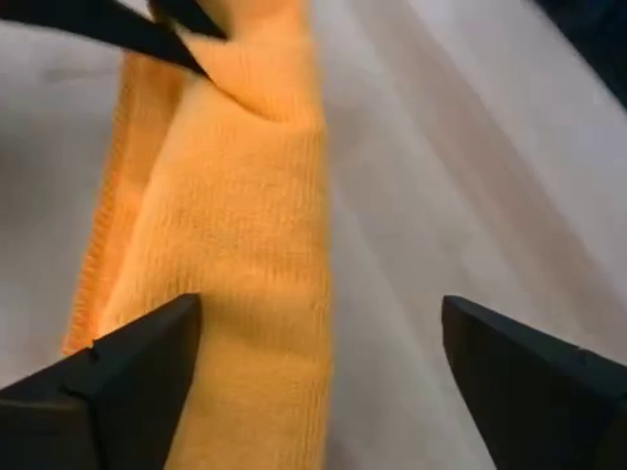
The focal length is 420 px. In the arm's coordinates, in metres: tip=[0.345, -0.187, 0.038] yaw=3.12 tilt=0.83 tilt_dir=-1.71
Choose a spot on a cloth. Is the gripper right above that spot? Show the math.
Cloth: pixel (210, 221)
Going straight down, the gripper lands at: (320, 315)
Gap right in the picture ≈ -0.029 m
Gap up in the picture ≈ 0.022 m
Picture right, in the arm's axes = (cos(yaw), sin(yaw)) = (cos(3.12), sin(3.12)) = (-1.000, 0.022)
Picture up, in the arm's axes = (-sin(yaw), cos(yaw)) = (-0.022, -1.000)
Move = gap right · picture right + gap up · picture up = -0.029 · (-1.000, 0.022) + 0.022 · (-0.022, -1.000) = (0.029, -0.023) m
New position = tip + move = (0.345, -0.187) + (0.029, -0.023) = (0.374, -0.210) m
Length of the move = √(0.029² + (-0.023)²) = 0.037 m
Lined up (within 0.02 m)? 0.037 ≥ 0.02, so no
